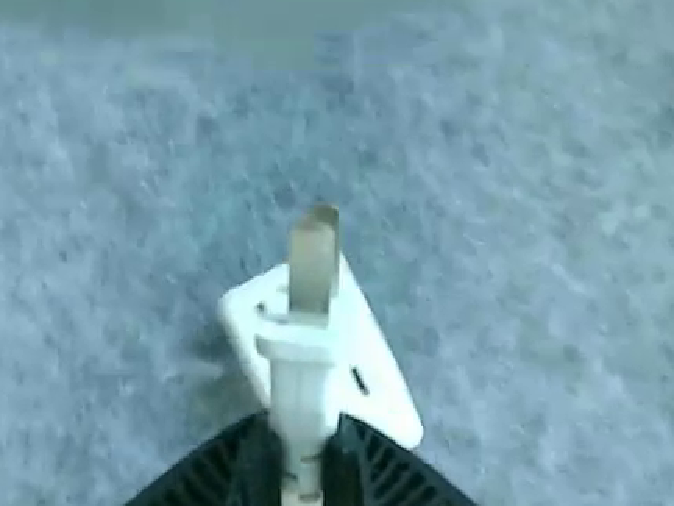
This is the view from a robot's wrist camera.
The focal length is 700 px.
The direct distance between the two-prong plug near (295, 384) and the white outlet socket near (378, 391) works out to 5.2 cm.
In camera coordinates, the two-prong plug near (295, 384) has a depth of 10.5 cm.
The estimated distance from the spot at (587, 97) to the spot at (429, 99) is 4.1 cm.
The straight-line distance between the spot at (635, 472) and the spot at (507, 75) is 10.4 cm.
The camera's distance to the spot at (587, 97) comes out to 18.2 cm.
